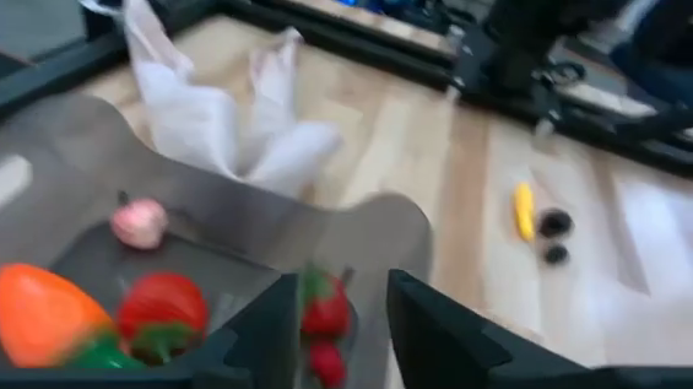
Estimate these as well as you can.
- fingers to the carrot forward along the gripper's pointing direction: 43 mm
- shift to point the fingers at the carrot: left: 118 mm, then down: 39 mm
